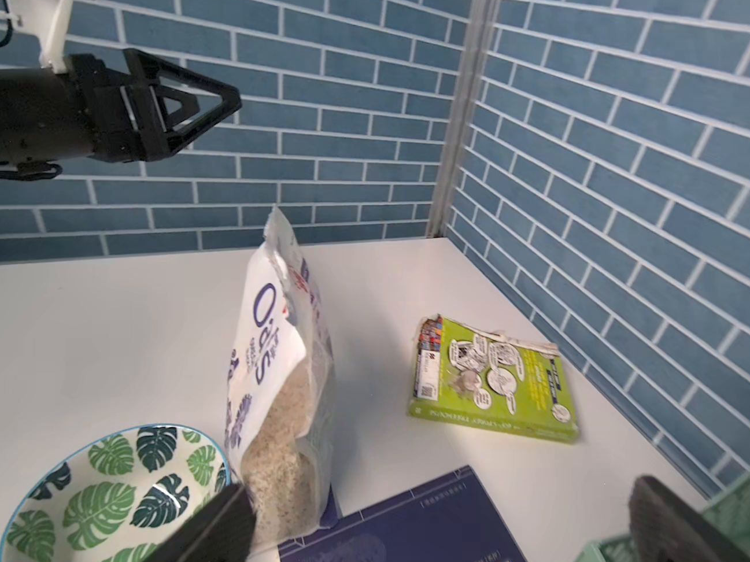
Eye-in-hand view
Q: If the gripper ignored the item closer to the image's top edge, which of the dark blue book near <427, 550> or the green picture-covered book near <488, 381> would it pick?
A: the dark blue book
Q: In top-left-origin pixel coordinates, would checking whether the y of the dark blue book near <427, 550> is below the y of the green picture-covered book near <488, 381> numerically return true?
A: no
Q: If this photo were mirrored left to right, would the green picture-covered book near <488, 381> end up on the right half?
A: no
